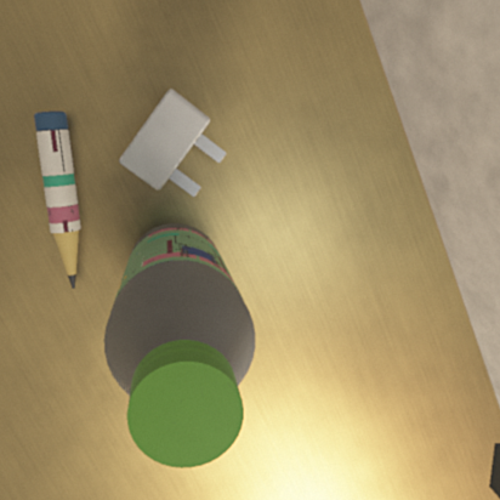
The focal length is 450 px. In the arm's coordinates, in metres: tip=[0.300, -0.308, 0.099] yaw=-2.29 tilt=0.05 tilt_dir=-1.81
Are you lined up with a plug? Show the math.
Plug: pixel (169, 143)
Going straight down, the gripper lands at: (187, 382)
Gap right in the image ~ -0.002 m
Gap up in the image ~ 0.061 m
Image right, in the arm's axes = (cos(yaw), sin(yaw)) = (cos(-2.29), sin(-2.29)) = (-0.659, -0.752)
Image up, in the arm's axes = (-sin(yaw), cos(yaw)) = (0.752, -0.659)
Move = gap right * image right + gap up * image up = -0.002 * (-0.659, -0.752) + 0.061 * (0.752, -0.659) = (0.047, -0.039) m
Target = tip + move = (0.300, -0.308) + (0.047, -0.039) = (0.347, -0.347) m
Length of the move = sqrt(0.047**2 + (-0.039)**2) = 0.061 m
Lined up (within 0.02 m)? 0.061 >= 0.02, so no
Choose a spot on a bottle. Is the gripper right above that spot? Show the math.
Bottle: pixel (179, 333)
Going straight down, the gripper lands at: (187, 382)
Gap right in the image ~ -0.001 m
Gap up in the image ~ 0.006 m
Image right, in the arm's axes = (cos(yaw), sin(yaw)) = (cos(-2.29), sin(-2.29)) = (-0.659, -0.752)
Image up, in the arm's axes = (-sin(yaw), cos(yaw)) = (0.752, -0.659)
Move = gap right * image right + gap up * image up = -0.001 * (-0.659, -0.752) + 0.006 * (0.752, -0.659) = (0.005, -0.003) m
Target = tip + move = (0.300, -0.308) + (0.005, -0.003) = (0.305, -0.311) m
Length of the move = sqrt(0.005**2 + (-0.003)**2) = 0.006 m
Lined up (within 0.02 m)? 0.006 < 0.02, so yes
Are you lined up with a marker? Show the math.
Marker: pixel (60, 186)
Going straight down, the gripper lands at: (187, 382)
Gap right in the image ~ -0.057 m
Gap up in the image ~ 0.041 m
Image right, in the arm's axes = (cos(yaw), sin(yaw)) = (cos(-2.29), sin(-2.29)) = (-0.659, -0.752)
Image up, in the arm's axes = (-sin(yaw), cos(yaw)) = (0.752, -0.659)
Move = gap right * image right + gap up * image up = -0.057 * (-0.659, -0.752) + 0.041 * (0.752, -0.659) = (0.068, 0.016) m
Target = tip + move = (0.300, -0.308) + (0.068, 0.016) = (0.368, -0.292) m
Length of the move = sqrt(0.068**2 + 0.016**2) = 0.070 m
Lined up (within 0.02 m)? 0.070 >= 0.02, so no
